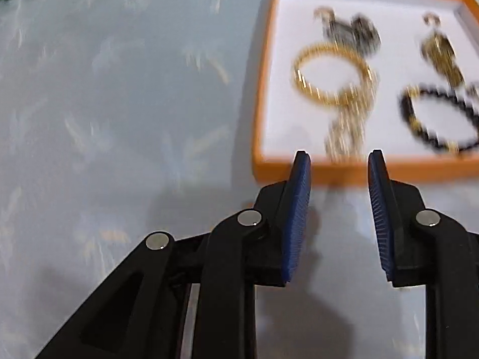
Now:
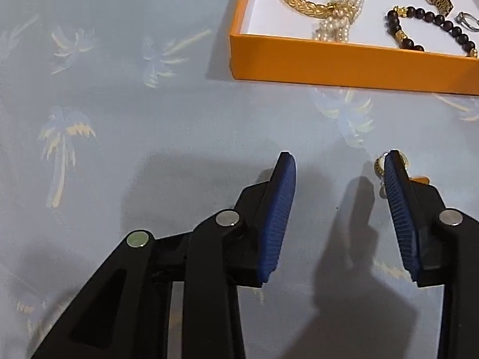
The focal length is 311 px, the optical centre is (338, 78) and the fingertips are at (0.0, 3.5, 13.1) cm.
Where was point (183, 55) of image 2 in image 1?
[204, 159]
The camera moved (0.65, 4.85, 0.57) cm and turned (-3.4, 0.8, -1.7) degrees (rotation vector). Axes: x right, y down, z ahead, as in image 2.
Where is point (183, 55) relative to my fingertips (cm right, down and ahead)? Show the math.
In image 1: (204, 159)
Lens distortion: too large to triangulate
Depth by eye ≈ 16.3 cm
Right of the camera ≈ -9.0 cm
Down from the camera ≈ -1.3 cm
Offset = (right, down, depth) − fingertips = (-9.0, -1.3, 16.3) − (0.0, 3.5, 13.1) = (-9.0, -4.8, 3.2) cm
Between the fingers? no
